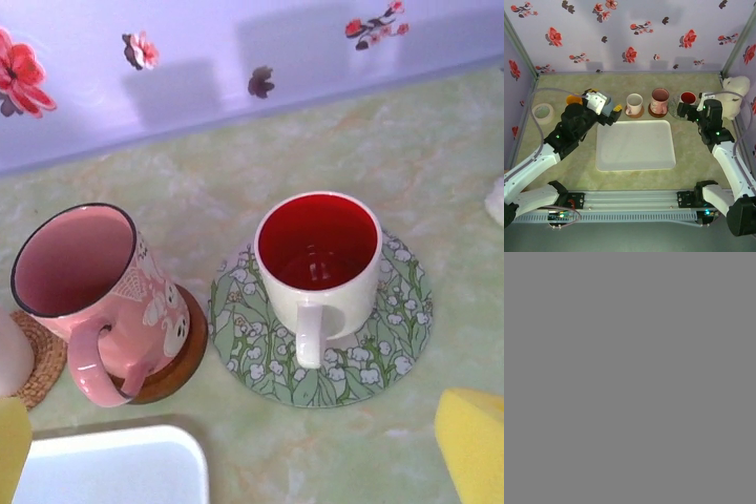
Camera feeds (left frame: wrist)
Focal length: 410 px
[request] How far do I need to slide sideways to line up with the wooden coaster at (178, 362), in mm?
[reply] 39 mm to the left
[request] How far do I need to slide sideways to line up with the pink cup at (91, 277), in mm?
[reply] 103 mm to the left
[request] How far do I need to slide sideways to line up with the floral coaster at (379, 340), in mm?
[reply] 115 mm to the right
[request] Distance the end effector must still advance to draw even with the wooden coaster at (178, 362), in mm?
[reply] about 189 mm
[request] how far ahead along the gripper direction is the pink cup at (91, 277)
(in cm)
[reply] about 20.3 cm
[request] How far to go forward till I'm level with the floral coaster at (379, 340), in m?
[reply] about 0.182 m
